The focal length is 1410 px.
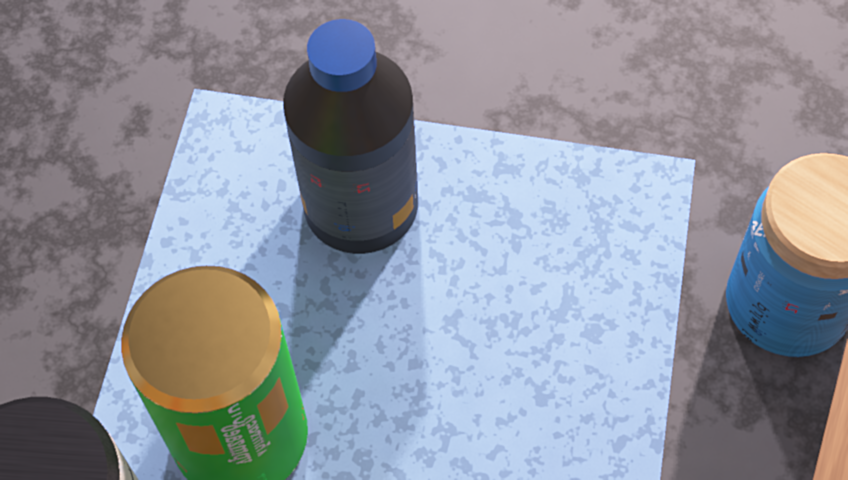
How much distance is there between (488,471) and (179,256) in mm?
196

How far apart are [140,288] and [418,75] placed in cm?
19.2

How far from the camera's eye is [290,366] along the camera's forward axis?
60.8 cm

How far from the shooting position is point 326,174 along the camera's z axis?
660 mm

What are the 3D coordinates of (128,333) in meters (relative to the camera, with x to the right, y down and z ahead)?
(-0.121, 0.038, 0.575)

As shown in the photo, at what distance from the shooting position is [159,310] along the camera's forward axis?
0.580 meters

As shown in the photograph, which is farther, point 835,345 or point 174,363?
point 835,345

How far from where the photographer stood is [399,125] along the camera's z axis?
0.646 metres

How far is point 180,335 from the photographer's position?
0.574m

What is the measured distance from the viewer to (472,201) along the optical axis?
74.0 cm

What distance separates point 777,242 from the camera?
61.9 centimetres

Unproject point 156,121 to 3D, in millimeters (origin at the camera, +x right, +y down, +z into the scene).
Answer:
(-146, -65, 769)

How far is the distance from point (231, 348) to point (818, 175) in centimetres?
27.1

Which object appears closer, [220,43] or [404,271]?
[404,271]

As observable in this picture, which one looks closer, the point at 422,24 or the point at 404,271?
the point at 404,271

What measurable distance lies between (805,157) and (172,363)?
294mm

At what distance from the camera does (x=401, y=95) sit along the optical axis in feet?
2.123

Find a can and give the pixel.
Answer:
[216,375]
